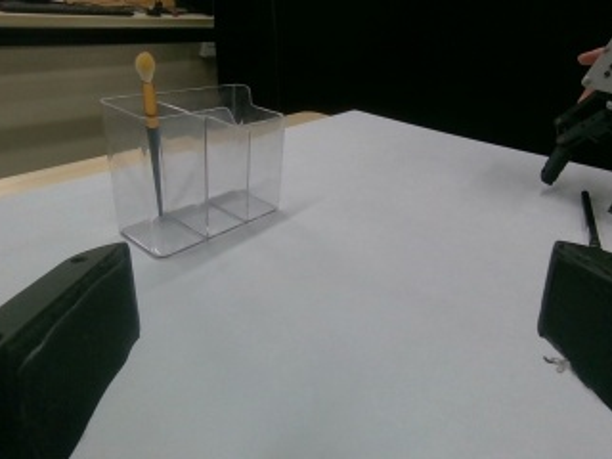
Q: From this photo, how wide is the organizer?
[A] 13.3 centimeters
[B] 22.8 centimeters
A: [A] 13.3 centimeters
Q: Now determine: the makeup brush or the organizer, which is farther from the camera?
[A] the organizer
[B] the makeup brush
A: [A] the organizer
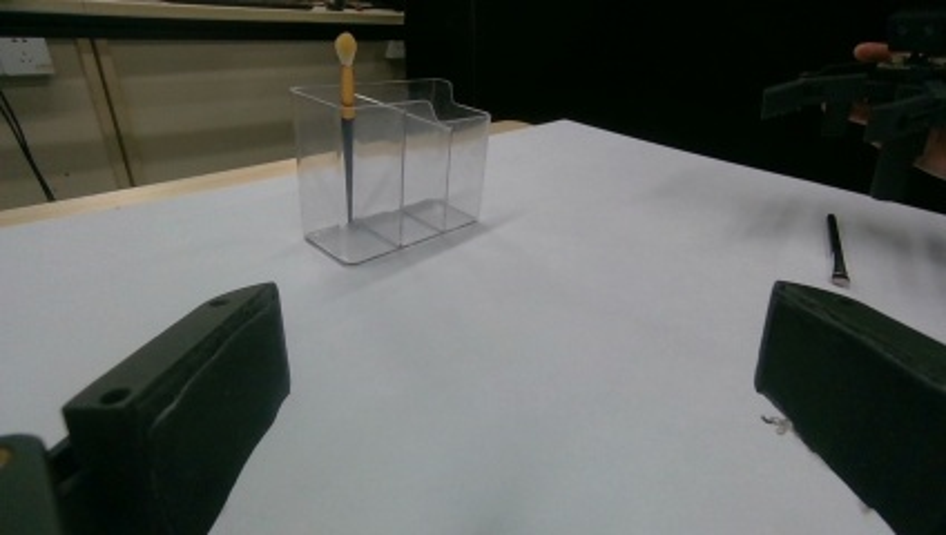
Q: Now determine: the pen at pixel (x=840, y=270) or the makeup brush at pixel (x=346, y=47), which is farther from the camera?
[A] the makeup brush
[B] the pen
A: [B] the pen
